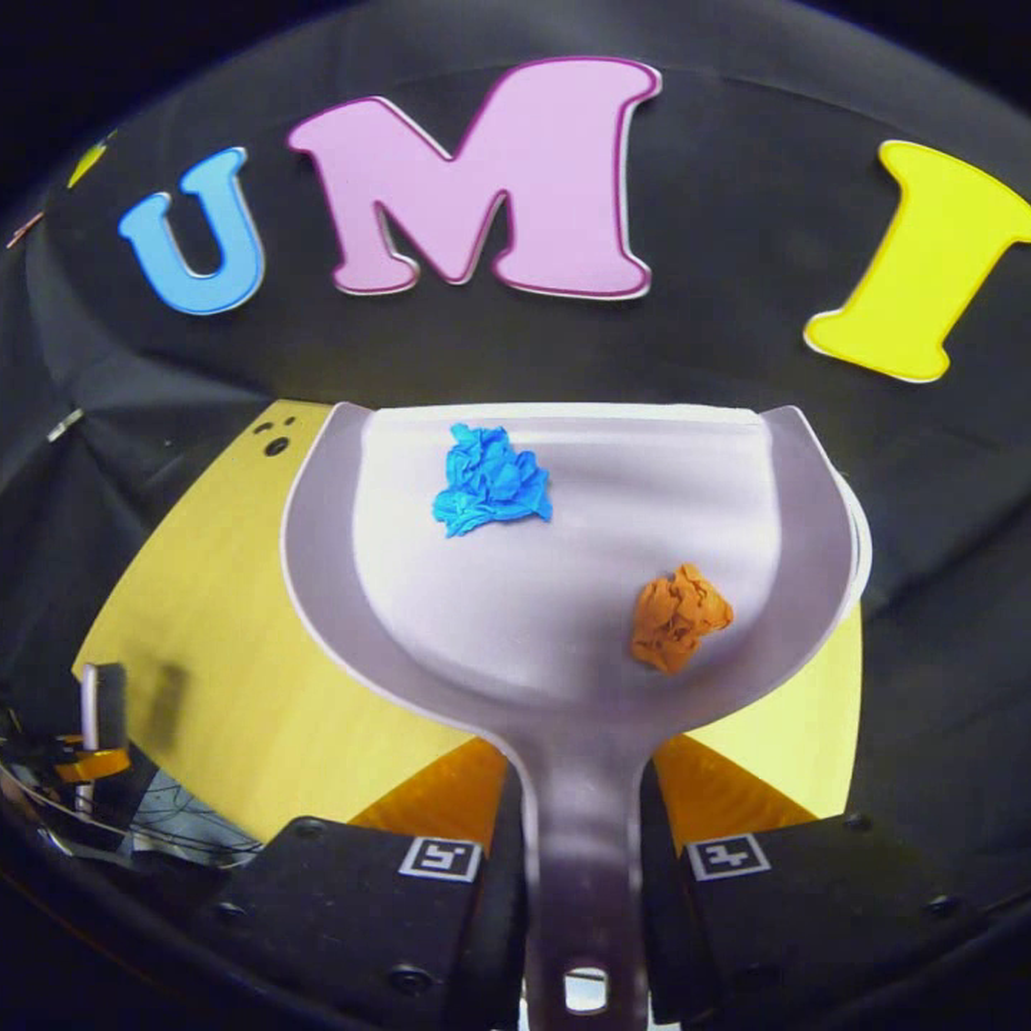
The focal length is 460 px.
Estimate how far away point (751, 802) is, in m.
0.079
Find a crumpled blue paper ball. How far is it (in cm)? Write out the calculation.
Pixel: (490, 480)
Opposite edges: (445, 481), (544, 469)
Apparent size = sqrt((544 - 445)**2 + (481 - 469)**2) = 100 px
Real size ~ 3.9 cm
Distance = focal length * real size / apparent size = 460 * 3.9 / 100 = 17.9 cm
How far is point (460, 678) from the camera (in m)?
0.141
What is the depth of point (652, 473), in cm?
17.0
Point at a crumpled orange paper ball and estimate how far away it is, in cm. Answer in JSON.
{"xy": [678, 617], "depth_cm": 15.2}
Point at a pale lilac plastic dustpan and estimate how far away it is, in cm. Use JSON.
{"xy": [576, 603], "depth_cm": 15.5}
